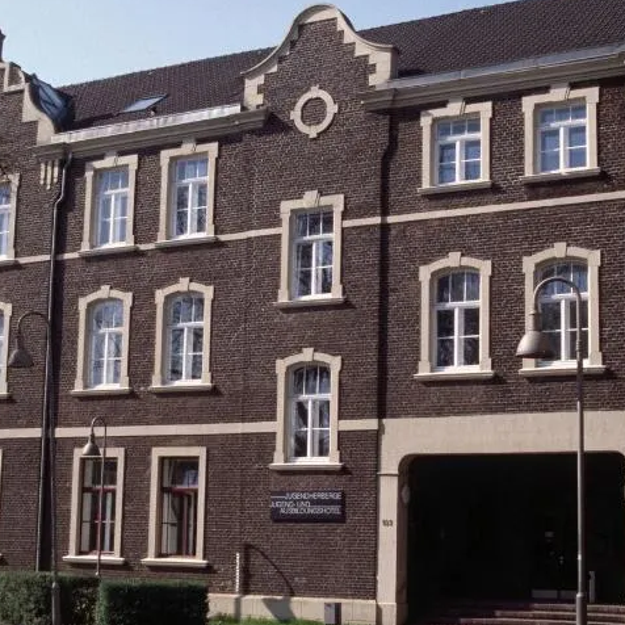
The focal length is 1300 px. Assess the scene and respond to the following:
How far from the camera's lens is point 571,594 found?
26.9 meters

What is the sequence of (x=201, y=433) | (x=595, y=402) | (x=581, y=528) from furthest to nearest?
1. (x=201, y=433)
2. (x=595, y=402)
3. (x=581, y=528)

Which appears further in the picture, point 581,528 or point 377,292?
point 377,292

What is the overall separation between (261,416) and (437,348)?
4.19 meters

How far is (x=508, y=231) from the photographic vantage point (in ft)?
83.0

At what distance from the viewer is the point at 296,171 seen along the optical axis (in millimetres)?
27886

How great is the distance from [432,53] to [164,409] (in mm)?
9771

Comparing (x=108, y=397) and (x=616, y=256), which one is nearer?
(x=616, y=256)

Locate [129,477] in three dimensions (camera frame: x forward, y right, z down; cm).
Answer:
(2921, -412, 370)

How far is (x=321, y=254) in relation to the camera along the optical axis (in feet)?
90.2

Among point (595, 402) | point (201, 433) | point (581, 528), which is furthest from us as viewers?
point (201, 433)

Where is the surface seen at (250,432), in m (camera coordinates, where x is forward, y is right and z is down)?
(27.56, -1.32, 2.55)

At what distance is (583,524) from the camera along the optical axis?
1619 cm

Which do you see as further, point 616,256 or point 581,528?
point 616,256

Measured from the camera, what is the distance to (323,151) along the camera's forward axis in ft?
90.6

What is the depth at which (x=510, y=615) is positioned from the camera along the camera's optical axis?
82.0 feet

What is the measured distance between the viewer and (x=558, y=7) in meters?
28.4

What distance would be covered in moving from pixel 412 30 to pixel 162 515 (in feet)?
40.9

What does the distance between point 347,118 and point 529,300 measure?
18.9ft

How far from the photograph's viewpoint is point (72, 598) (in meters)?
22.3

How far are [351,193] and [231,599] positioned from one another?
880 cm

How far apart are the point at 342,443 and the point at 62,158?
10.7 m

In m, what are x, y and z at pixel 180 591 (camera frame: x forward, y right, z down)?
(17.73, -1.80, 3.81)
